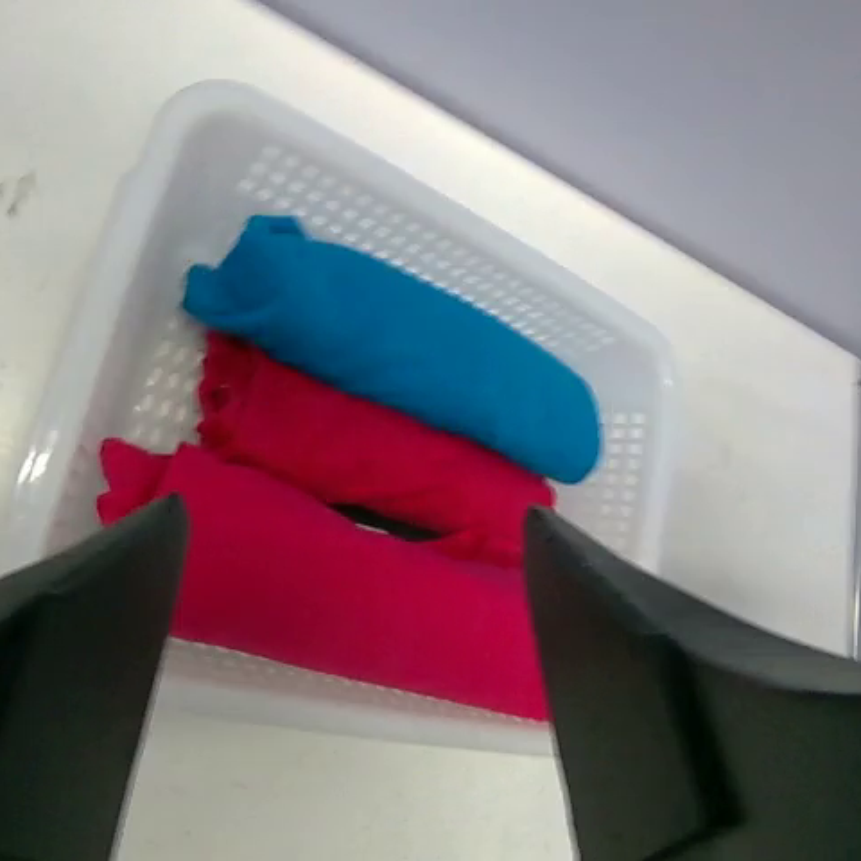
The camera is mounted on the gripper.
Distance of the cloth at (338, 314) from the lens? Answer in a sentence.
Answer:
The camera sees the cloth at (338, 314) at a depth of 363 mm.
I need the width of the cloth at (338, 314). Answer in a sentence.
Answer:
From the image, the width of the cloth at (338, 314) is estimated at 71 mm.
